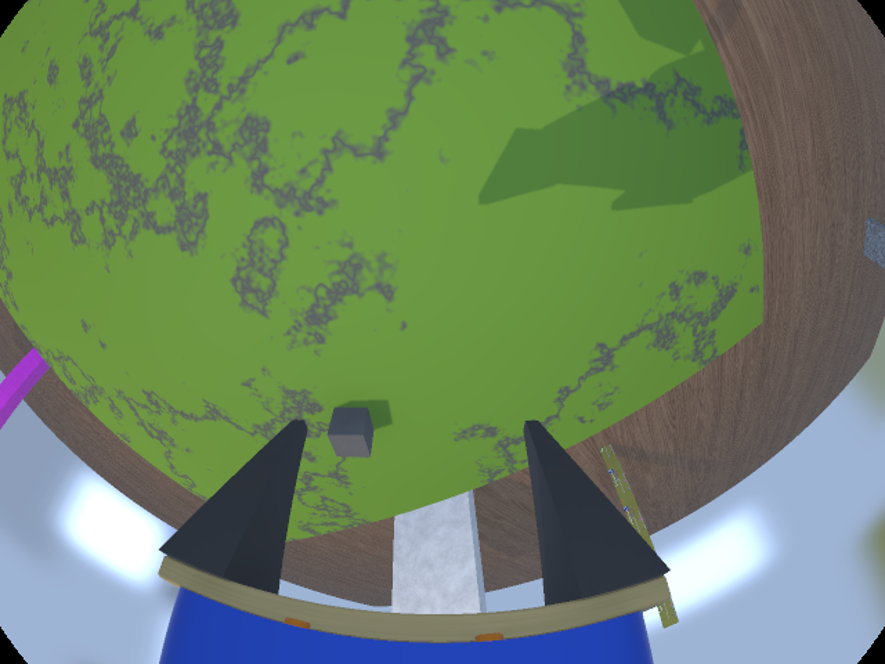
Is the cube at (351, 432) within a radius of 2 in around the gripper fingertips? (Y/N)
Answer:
N
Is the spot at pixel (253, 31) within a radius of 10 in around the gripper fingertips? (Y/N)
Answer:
Y
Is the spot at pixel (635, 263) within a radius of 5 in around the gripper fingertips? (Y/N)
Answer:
N
